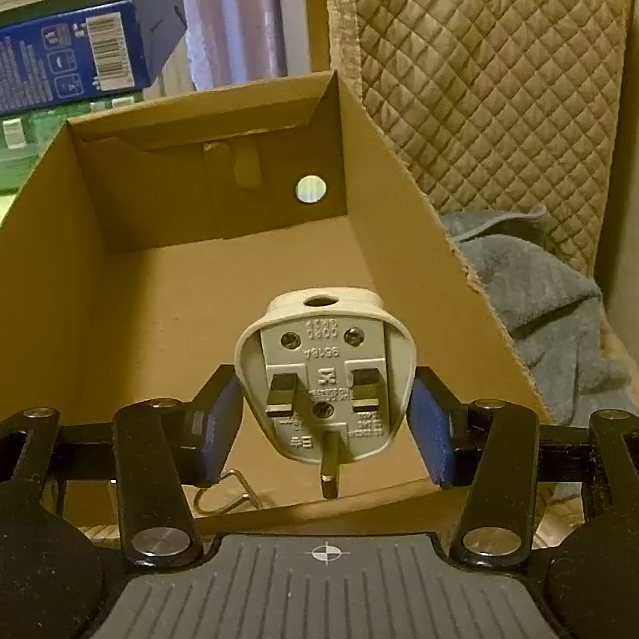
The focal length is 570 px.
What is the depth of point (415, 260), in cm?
27.5
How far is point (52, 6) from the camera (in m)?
0.454
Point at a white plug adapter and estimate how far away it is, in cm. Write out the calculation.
Pixel: (324, 379)
Edge pixels: (267, 309), (391, 441)
Apparent size = √((391 - 267)² + (441 - 309)²) = 181 px
Actual size ≈ 4.4 cm
Depth = focal length × actual size / apparent size = 570 × 4.4 / 181 = 13.9 cm
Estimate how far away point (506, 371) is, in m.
0.172
